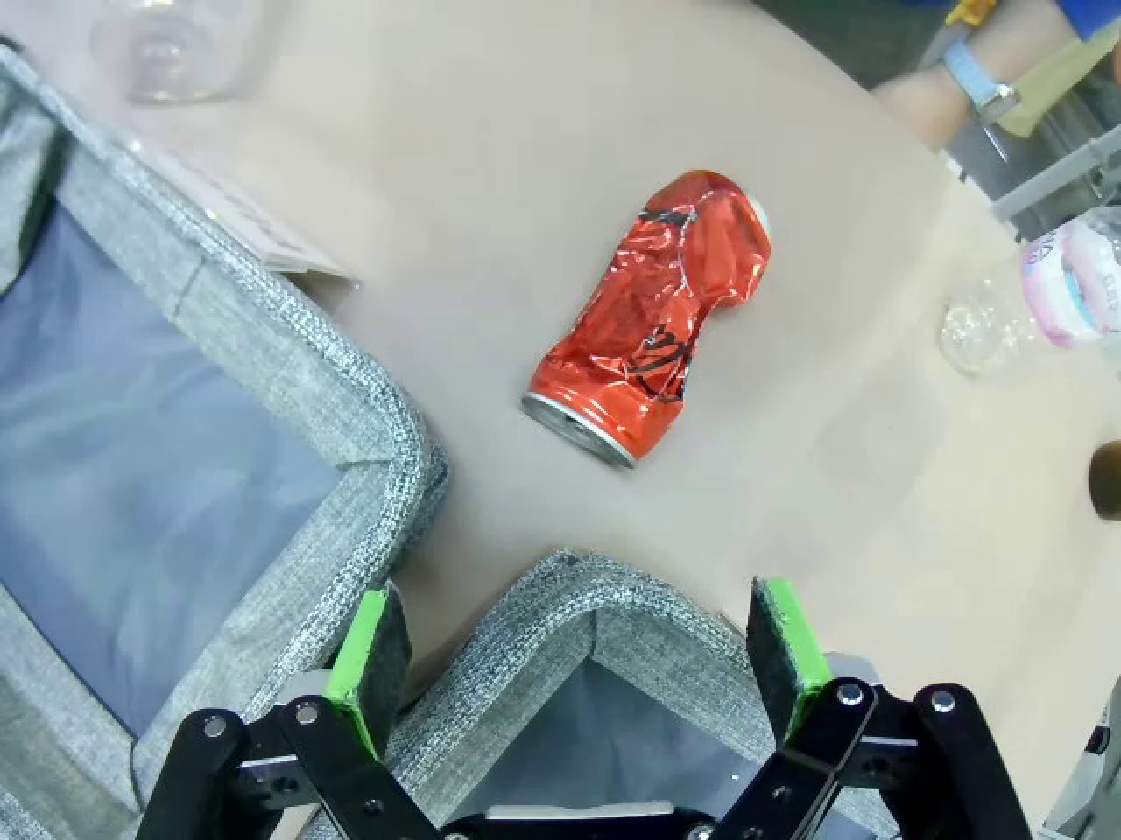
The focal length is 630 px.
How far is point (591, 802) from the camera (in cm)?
23.0
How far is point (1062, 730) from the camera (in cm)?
28.7
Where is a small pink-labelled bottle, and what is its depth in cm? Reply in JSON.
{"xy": [1076, 280], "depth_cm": 20.2}
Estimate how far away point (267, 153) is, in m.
0.260
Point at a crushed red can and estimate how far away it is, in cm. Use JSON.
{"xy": [652, 317], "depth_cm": 23.2}
